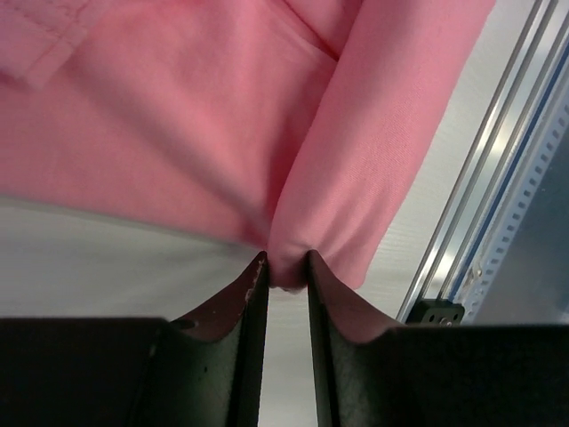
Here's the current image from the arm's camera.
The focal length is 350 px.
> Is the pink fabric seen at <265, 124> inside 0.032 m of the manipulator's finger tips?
nope
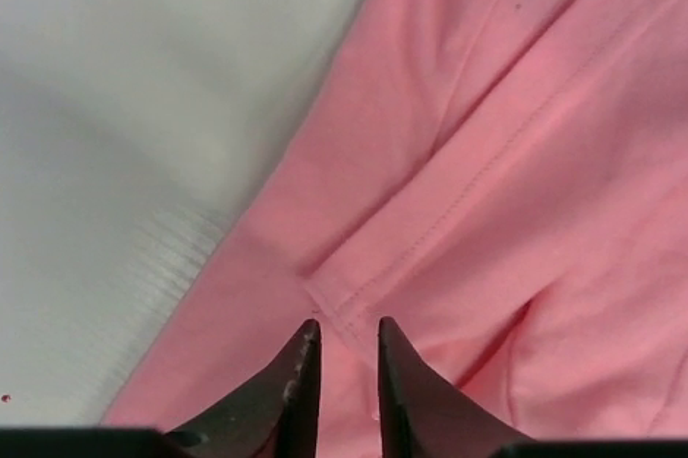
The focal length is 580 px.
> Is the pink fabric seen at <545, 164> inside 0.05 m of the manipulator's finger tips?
nope
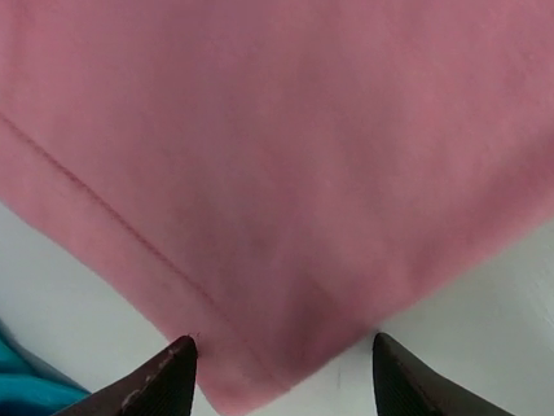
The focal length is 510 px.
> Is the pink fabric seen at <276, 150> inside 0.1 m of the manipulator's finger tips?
yep
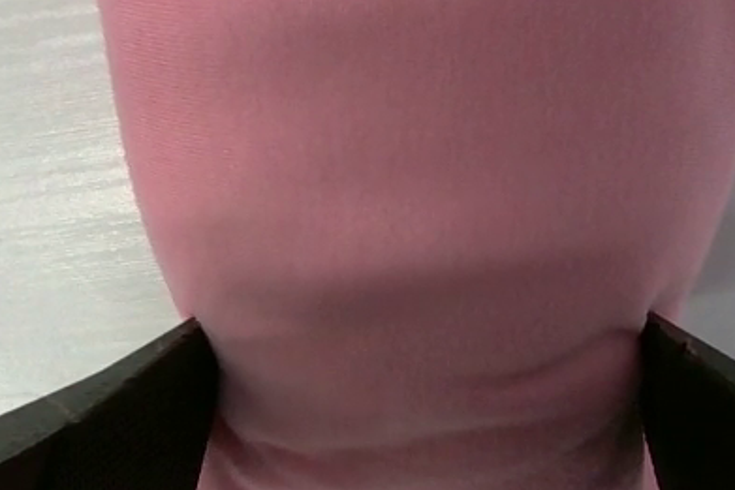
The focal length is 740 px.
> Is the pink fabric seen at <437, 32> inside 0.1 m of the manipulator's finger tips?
yep
